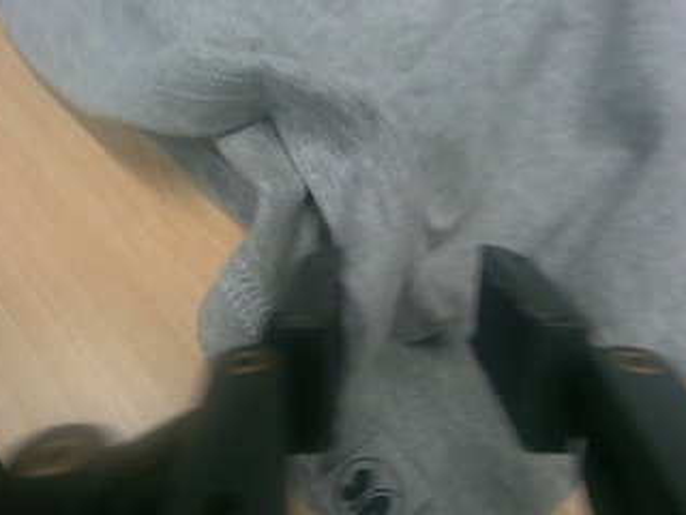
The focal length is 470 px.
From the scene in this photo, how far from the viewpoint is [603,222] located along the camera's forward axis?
0.391 ft

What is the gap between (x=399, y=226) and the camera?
4.58 inches

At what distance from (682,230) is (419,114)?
7.9cm

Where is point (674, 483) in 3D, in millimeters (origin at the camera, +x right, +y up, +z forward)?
(35, -24, 47)

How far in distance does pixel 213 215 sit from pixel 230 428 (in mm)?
105

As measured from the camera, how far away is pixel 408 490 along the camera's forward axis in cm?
9.5

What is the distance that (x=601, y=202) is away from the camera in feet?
0.40

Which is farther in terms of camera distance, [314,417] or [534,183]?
[534,183]

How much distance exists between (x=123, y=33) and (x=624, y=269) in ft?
0.59

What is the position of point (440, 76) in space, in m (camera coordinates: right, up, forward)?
(0.032, 0.060, 0.152)

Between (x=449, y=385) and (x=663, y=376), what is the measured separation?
48 millimetres

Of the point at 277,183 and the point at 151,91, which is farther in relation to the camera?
the point at 151,91

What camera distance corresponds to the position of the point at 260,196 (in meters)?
0.13

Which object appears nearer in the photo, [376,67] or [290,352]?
[290,352]

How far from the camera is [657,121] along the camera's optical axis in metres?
0.13

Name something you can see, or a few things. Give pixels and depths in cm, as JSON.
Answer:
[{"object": "shorts", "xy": [367, 247], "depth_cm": 11.2}]

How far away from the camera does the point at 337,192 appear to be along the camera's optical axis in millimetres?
126

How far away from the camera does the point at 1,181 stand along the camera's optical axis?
0.18 meters
